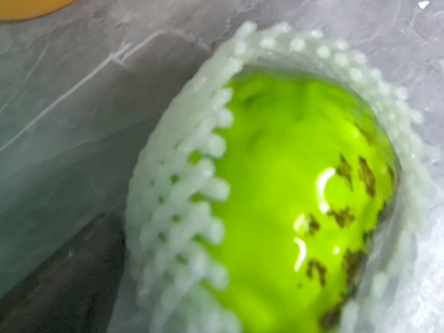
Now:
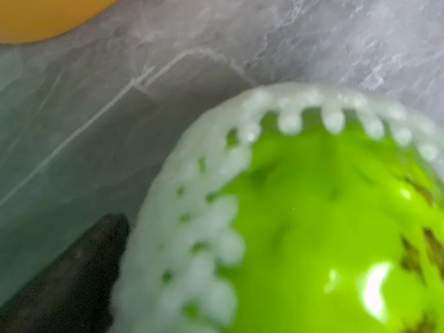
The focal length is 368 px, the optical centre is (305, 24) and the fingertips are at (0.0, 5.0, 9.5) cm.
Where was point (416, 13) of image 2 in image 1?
[357, 3]
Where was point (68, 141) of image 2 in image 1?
[52, 105]
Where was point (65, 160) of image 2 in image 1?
[50, 121]
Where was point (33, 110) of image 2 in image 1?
[20, 79]
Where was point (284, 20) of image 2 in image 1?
[245, 6]
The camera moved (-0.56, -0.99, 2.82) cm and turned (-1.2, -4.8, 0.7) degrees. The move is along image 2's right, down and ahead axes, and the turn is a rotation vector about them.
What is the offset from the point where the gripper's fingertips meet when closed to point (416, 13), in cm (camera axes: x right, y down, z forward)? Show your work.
Match in image 1: (357, 3)
Lens distortion: small
Corrected for the turn = (357, 3) rotated by (1.2, 4.8, -0.7) degrees = (389, -6)
Disparity in x = 389 − 416 = -27 px
Pixels from centre = 389 − 305 = 84 px
Depth = (focal length × move right − pixels from centre × move ahead) ÷ disparity = (368 × (-0.56) − 84 × 2.82) ÷ (-27) = (-206.08 − 236.88) ÷ (-27) = -442.96 ÷ (-27) = 16.4 cm
Right of the camera = (x − centre x) × depth ÷ focal length = (416 − 305) × 16.4 ÷ 368 = 4.9 cm
Down from the camera = (y − centre y) × depth ÷ focal length = (13 − 24) × 16.4 ÷ 368 = -0.5 cm
From the fingertips = (right, down, depth) − fingertips = (4.9, -0.5, 16.4) − (0.0, 5.0, 9.5) = (4.9, -5.5, 6.9) cm
If I closed now, would that point be between the fingertips? no
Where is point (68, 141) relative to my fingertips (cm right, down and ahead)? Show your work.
Match in image 1: (52, 105)
Lens distortion: small
Corrected for the turn = (52, 105) rotated by (1.2, 4.8, -0.7) degrees = (97, 96)
Disparity in y = 96 − 141 = -45 px
Pixels from centre = 96 − 24 = 72 px
Depth = (focal length × move down − pixels from centre × move ahead) ÷ disparity = (368 × (-0.99) − 72 × 2.82) ÷ (-45) = (-364.32 − 203.04) ÷ (-45) = -567.36 ÷ (-45) = 12.6 cm
Right of the camera ≈ -8.1 cm
Down from the camera ≈ 3.8 cm
From the fingertips = (right, down, depth) − fingertips = (-8.1, 3.8, 12.6) − (0.0, 5.0, 9.5) = (-8.1, -1.2, 3.1) cm
If I closed now, would that point be between the fingertips? no
